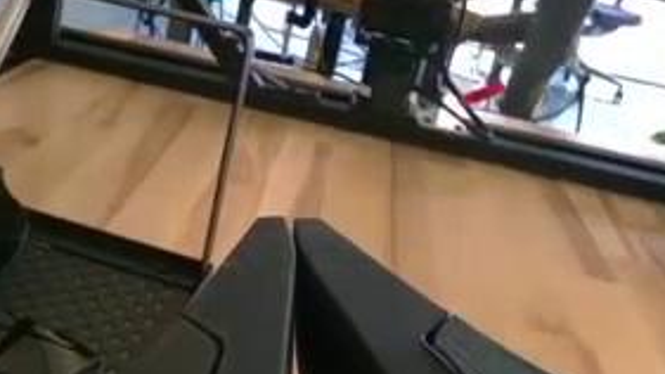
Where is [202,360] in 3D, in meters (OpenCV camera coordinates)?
(-0.011, 0.015, 0.067)

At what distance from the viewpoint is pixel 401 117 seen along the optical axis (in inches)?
30.46

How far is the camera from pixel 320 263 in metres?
0.092

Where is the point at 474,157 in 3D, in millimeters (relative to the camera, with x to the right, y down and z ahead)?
(136, -31, 779)

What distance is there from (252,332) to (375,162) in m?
0.636

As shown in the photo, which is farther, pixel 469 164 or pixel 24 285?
pixel 469 164

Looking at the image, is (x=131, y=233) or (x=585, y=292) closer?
(x=131, y=233)

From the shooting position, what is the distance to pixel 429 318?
7.8 centimetres

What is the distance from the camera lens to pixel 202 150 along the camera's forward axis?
64.1 cm

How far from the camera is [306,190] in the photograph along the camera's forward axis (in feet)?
2.006

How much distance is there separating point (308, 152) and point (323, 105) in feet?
0.316

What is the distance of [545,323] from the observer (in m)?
0.505

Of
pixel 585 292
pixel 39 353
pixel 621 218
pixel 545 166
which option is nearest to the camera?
pixel 39 353

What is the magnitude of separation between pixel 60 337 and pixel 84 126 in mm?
327

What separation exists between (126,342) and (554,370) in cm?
24.0

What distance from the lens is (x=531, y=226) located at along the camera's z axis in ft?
2.137

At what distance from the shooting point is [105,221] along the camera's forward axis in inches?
19.21

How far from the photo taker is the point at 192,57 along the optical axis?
815 mm

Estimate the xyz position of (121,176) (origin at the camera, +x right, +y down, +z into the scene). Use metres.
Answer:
(-0.156, -0.008, 0.554)

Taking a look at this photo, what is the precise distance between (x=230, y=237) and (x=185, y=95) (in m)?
0.292

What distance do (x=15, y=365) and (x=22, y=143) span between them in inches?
11.39

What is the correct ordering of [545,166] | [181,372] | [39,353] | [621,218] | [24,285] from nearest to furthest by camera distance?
[181,372], [39,353], [24,285], [621,218], [545,166]

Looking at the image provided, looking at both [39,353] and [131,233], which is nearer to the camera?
[39,353]
